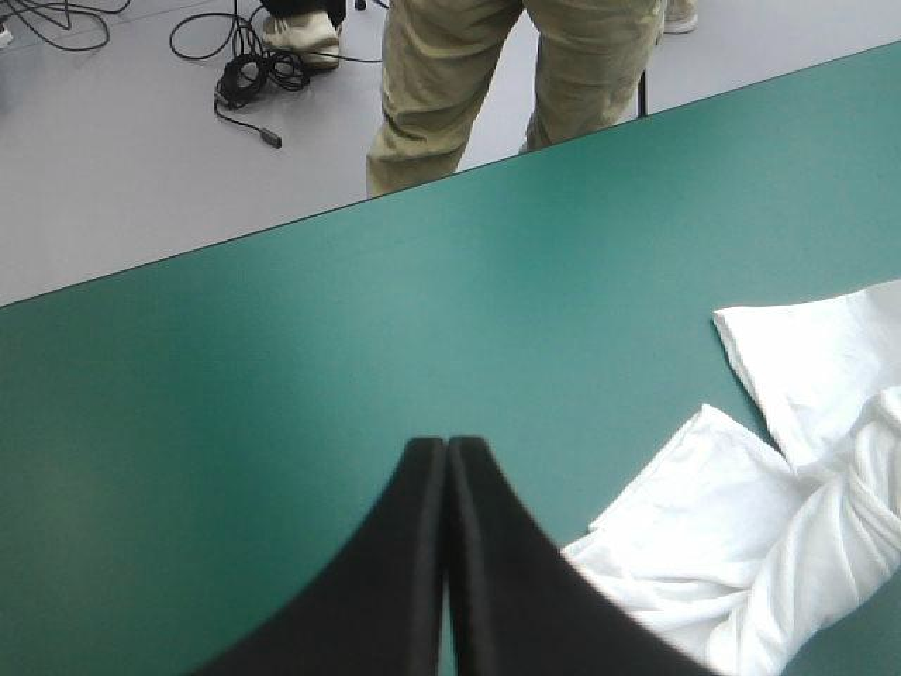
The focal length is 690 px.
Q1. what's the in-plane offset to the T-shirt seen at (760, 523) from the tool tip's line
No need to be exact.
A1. 194 millimeters to the right / 206 millimeters down

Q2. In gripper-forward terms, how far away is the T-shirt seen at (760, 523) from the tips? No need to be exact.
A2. roughly 251 millimeters

